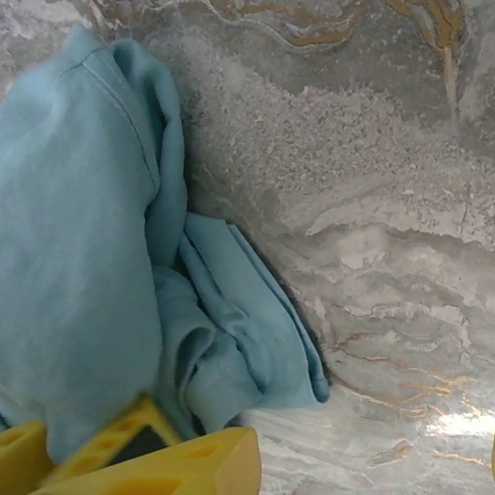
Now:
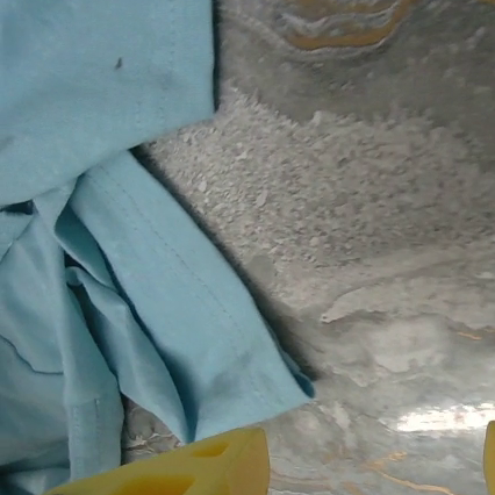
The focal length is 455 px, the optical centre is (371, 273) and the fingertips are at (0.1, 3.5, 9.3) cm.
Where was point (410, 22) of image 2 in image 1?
[360, 26]
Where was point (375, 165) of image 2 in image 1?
[341, 120]
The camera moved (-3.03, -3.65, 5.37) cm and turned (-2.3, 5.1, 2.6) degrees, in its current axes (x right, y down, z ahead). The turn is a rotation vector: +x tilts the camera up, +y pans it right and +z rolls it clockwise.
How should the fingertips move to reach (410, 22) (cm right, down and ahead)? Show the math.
In image 1: (360, 26)
Lens distortion: small
With the camera's turn undone = (360, 26) rotated by (2.3, -5.1, -2.6) degrees = (307, 2)
Parallax in x = 307 - 410 = -103 px
Pixels from centre = 307 - 371 = -64 px
Depth = (focal length × move right - pixels from centre × move ahead) / parallax = (455 × (-3.03) - (-64) × 5.37) / (-103) = (-1378.65 - (-343.68)) / (-103) = -1034.97 / (-103) = 10.0 cm
Right of the camera = (x - centre x) × depth / focal length = (410 - 371) × 10.0 / 455 = 0.9 cm
Down from the camera = (y - centre y) × depth / focal length = (22 - 273) × 10.0 / 455 = -5.5 cm
From the fingertips = (right, down, depth) - fingertips = (0.9, -5.5, 10.0) - (0.1, 3.5, 9.3) = (0.8, -9.0, 0.7) cm
Is that point where the fingertips would close? no
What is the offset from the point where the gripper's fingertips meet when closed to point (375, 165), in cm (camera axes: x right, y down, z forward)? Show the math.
In image 1: (341, 120)
Lens distortion: small
With the camera's turn undone = (341, 120) rotated by (2.3, -5.1, -2.6) degrees = (292, 100)
Parallax in x = 292 - 375 = -83 px
Pixels from centre = 292 - 371 = -79 px
Depth = (focal length × move right - pixels from centre × move ahead) / parallax = (455 × (-3.03) - (-79) × 5.37) / (-83) = (-1378.65 - (-424.23)) / (-83) = -954.42 / (-83) = 11.5 cm
Right of the camera = (x - centre x) × depth / focal length = (375 - 371) × 11.5 / 455 = 0.1 cm
Down from the camera = (y - centre y) × depth / focal length = (165 - 273) × 11.5 / 455 = -2.7 cm
From the fingertips = (right, down, depth) - fingertips = (0.1, -2.7, 11.5) - (0.1, 3.5, 9.3) = (0.0, -6.2, 2.2) cm
Is that point where the fingertips would close? no
